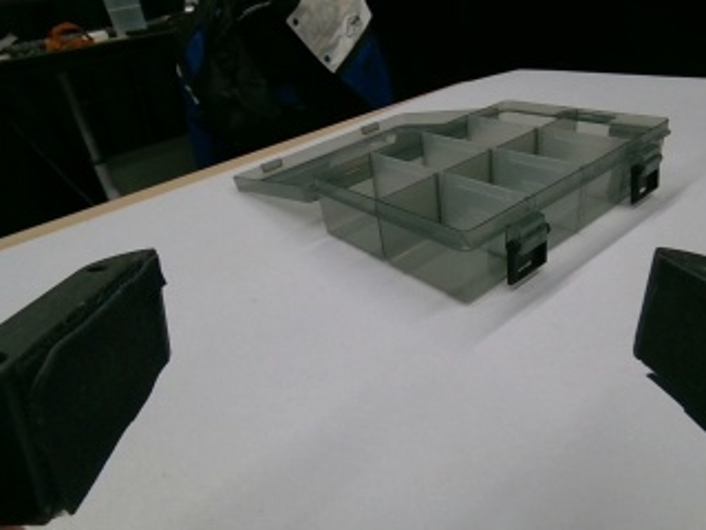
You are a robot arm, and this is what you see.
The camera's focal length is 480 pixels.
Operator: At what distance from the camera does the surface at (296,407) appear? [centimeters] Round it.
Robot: 19
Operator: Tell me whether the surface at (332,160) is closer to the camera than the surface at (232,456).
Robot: No
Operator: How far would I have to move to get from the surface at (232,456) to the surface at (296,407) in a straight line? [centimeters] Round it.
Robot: 3
